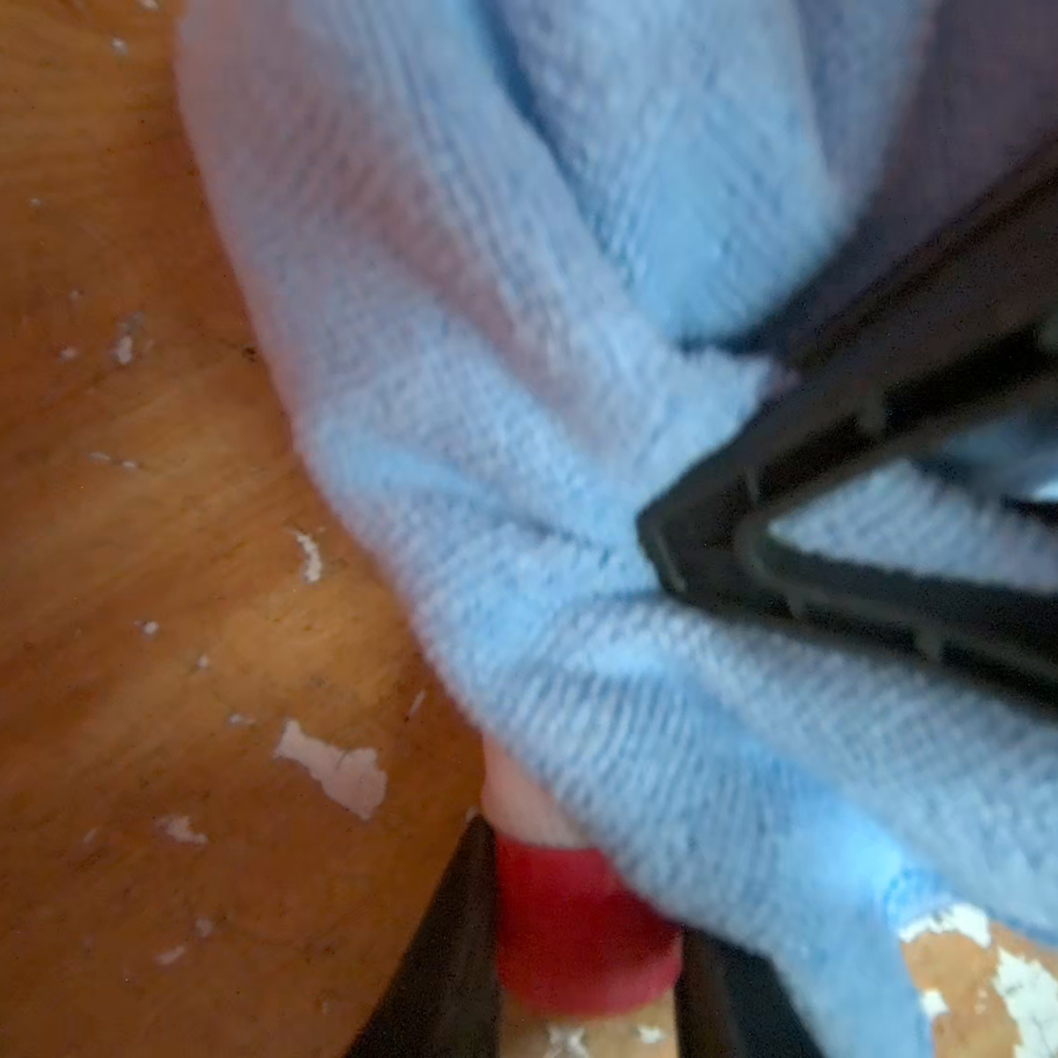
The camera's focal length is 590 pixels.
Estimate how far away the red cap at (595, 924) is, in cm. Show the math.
True span ≈ 2.2 cm
Edges: (497, 924), (676, 924)
Apparent span = 676 - 497 = 179 px
Distance from the camera = focal length · true span / apparent span = 590 · 2.2 / 179 = 7.3 cm
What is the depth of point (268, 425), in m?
0.098
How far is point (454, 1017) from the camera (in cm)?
6.1
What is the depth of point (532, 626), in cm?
7.6
